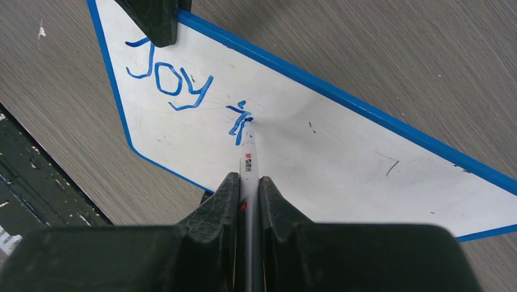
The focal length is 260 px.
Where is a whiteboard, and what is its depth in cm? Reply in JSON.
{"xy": [356, 167], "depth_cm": 17.9}
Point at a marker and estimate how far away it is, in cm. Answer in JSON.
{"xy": [248, 257], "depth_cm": 9.6}
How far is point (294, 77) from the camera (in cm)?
14.2
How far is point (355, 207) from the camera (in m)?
0.218
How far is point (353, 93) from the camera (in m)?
0.324
